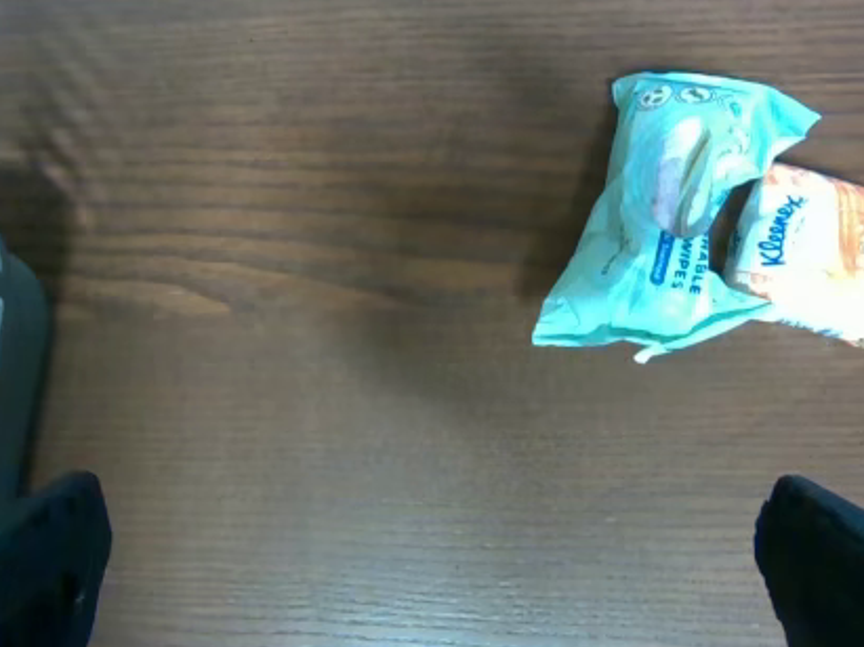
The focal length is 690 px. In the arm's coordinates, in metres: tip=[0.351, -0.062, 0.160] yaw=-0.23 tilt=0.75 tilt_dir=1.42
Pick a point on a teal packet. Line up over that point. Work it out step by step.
Teal packet: at (640, 293)
Where the gripper would land: (456, 492)
Error right in the image ~ 0.062 m
Error up in the image ~ 0.064 m
Image right, in the arm's axes = (cos(yaw), sin(yaw)) = (cos(-0.23), sin(-0.23)) = (0.974, -0.228)
Image up, in the arm's axes = (-sin(yaw), cos(yaw)) = (0.228, 0.974)
Move = error right * image right + error up * image up = 0.062 * (0.974, -0.228) + 0.064 * (0.228, 0.974) = (0.075, 0.048) m
Target = tip + move = (0.351, -0.062) + (0.075, 0.048) = (0.426, -0.014) m
Length of the move = sqrt(0.075**2 + 0.048**2) = 0.089 m
Lined up before moving (within 0.02 m)? 0.089 >= 0.02, so no
